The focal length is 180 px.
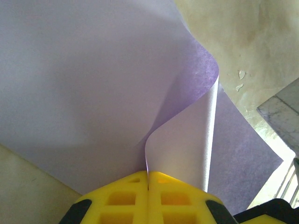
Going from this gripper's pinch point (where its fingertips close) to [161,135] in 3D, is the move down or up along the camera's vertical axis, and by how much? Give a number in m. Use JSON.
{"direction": "up", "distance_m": 0.023}

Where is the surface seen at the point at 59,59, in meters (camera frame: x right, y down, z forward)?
(-0.032, -0.020, 0.068)

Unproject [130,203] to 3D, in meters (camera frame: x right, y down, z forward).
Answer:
(-0.007, 0.036, 0.074)

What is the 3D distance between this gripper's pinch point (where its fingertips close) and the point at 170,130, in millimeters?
28

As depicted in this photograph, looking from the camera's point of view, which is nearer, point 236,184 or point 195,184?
point 195,184

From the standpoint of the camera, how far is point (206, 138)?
11.7 cm

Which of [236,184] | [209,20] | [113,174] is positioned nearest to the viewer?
[113,174]

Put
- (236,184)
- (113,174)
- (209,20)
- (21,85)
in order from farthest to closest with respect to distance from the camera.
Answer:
(236,184)
(209,20)
(113,174)
(21,85)

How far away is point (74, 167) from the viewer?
74mm

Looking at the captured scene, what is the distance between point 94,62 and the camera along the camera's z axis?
0.075 m

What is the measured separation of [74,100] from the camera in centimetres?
7.2

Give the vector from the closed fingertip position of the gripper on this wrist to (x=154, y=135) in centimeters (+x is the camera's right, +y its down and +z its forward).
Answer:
(0.4, -2.3, 0.1)

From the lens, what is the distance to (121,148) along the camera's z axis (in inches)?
3.37

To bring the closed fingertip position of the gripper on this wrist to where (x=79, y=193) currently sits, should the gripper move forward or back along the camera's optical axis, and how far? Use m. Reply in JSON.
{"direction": "back", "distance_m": 0.018}

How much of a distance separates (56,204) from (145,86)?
0.206 ft

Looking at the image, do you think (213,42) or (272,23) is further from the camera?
(272,23)

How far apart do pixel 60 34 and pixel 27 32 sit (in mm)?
10

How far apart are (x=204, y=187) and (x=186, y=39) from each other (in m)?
0.094

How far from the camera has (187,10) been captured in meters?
0.102

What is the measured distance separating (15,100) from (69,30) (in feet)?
0.105

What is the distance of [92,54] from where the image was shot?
75 mm

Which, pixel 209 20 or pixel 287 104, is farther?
pixel 209 20

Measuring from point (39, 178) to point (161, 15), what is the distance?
0.091 metres

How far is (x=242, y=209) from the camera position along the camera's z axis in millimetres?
155

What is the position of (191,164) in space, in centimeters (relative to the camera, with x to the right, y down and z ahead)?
(2.7, 3.0, 11.1)

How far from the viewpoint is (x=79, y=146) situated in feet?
0.244

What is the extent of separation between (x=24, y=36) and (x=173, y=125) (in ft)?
0.248
